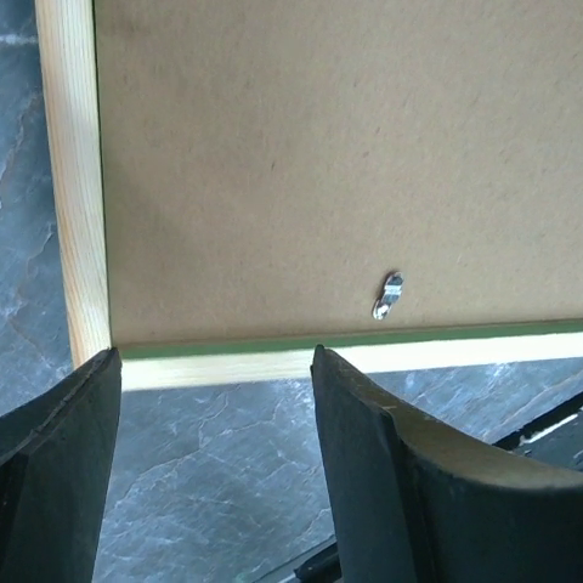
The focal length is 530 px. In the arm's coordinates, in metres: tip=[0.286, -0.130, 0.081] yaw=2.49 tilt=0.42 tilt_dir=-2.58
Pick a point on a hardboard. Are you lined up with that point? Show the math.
Hardboard: at (475, 145)
Spot straight below the gripper: (192, 257)
Error right in the picture ~ 0.115 m
Error up in the picture ~ 0.041 m
Picture right, in the arm's axes = (cos(yaw), sin(yaw)) = (cos(2.49), sin(2.49)) = (-0.795, 0.606)
Picture up, in the arm's axes = (-sin(yaw), cos(yaw)) = (-0.606, -0.795)
Move = error right * picture right + error up * picture up = 0.115 * (-0.795, 0.606) + 0.041 * (-0.606, -0.795) = (-0.116, 0.037) m
New position = tip + move = (0.286, -0.130) + (-0.116, 0.037) = (0.170, -0.093) m
Length of the move = sqrt((-0.116)**2 + 0.037**2) = 0.122 m
Lined up (within 0.02 m)? 0.122 >= 0.02, so no
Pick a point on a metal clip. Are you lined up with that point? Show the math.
Metal clip: at (392, 282)
Spot straight below the gripper: (192, 257)
Error right in the picture ~ 0.088 m
Error up in the picture ~ -0.018 m
Picture right, in the arm's axes = (cos(yaw), sin(yaw)) = (cos(2.49), sin(2.49)) = (-0.795, 0.606)
Picture up, in the arm's axes = (-sin(yaw), cos(yaw)) = (-0.606, -0.795)
Move = error right * picture right + error up * picture up = 0.088 * (-0.795, 0.606) + (-0.018) * (-0.606, -0.795) = (-0.059, 0.068) m
New position = tip + move = (0.286, -0.130) + (-0.059, 0.068) = (0.227, -0.062) m
Length of the move = sqrt((-0.059)**2 + 0.068**2) = 0.090 m
Lined up (within 0.02 m)? 0.090 >= 0.02, so no
